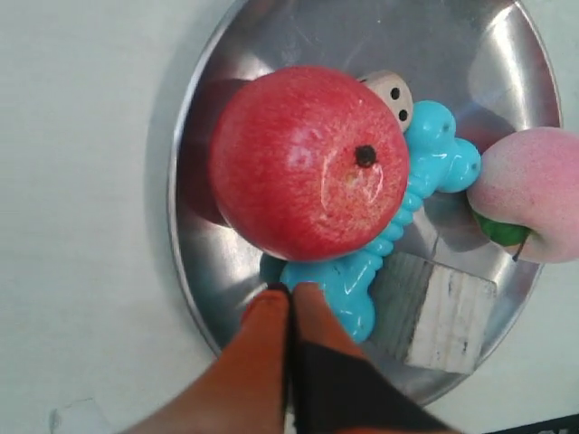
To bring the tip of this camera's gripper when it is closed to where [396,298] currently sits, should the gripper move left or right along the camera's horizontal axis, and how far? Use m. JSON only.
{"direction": "right", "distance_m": 0.054}

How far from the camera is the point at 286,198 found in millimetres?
155

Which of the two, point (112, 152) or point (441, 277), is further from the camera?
point (441, 277)

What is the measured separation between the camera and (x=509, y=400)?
0.345 m

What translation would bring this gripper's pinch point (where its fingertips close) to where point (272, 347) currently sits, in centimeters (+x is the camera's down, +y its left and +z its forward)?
(-0.4, 0.5, -3.6)

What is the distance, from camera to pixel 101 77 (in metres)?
0.182

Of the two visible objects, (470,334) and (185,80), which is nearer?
(185,80)

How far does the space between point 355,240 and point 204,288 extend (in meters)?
0.077

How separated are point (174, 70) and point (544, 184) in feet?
0.624

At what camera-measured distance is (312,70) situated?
0.171 m

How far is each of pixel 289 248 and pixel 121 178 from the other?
7.9 cm

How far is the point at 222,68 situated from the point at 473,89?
161mm

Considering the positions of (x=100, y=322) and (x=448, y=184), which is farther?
(x=448, y=184)

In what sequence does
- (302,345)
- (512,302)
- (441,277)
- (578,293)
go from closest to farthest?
(302,345) → (441,277) → (512,302) → (578,293)

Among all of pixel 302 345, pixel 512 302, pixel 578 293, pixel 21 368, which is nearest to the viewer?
pixel 302 345

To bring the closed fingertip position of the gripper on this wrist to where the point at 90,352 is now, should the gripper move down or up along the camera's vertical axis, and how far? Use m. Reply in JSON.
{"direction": "down", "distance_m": 0.035}

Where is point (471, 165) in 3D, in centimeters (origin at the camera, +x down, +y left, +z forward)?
(-1.7, -10.2, 24.9)

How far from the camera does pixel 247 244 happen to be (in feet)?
0.711

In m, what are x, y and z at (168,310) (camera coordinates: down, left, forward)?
(0.052, 0.055, 0.206)

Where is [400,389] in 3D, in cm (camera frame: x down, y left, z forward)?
(11.2, -6.5, 26.1)

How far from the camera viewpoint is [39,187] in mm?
176

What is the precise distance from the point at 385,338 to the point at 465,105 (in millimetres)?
147

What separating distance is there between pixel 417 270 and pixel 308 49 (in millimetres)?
124

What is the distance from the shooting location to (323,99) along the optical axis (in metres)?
0.158

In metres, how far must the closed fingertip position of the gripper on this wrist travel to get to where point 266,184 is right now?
0.052

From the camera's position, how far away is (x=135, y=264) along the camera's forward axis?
0.644 feet

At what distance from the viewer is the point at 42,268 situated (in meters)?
0.180
